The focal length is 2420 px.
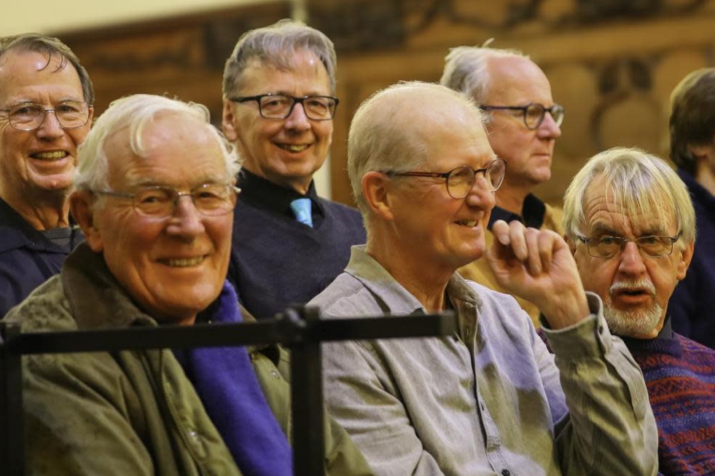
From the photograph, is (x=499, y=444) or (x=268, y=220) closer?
(x=499, y=444)

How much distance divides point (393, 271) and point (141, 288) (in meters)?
0.84

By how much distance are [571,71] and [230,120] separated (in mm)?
4843

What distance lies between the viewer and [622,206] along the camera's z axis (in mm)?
4692

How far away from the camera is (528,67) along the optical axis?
625cm

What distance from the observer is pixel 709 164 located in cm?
690

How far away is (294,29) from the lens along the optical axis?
5810 millimetres

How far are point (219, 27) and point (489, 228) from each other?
6416 mm

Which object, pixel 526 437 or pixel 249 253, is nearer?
pixel 526 437

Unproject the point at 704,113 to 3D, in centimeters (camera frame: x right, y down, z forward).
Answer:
(98, -35, 681)

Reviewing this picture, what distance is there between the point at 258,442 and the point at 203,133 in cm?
47

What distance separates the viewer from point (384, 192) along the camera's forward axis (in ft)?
14.0

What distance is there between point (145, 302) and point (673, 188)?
5.12ft

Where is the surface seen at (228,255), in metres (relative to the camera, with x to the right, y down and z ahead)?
(-0.20, 0.03, 3.69)

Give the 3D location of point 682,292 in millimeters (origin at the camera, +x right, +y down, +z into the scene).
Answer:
(851, 144, 6330)

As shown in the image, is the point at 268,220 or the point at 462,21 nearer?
the point at 268,220

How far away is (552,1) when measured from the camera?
10.6 m

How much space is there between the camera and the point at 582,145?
10.6 meters

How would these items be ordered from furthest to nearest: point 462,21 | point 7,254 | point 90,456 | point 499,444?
point 462,21, point 7,254, point 499,444, point 90,456

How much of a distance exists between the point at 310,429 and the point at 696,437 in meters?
1.72

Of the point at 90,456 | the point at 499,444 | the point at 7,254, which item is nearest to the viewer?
the point at 90,456

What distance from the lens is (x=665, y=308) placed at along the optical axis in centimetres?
468

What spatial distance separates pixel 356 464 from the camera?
3.64m
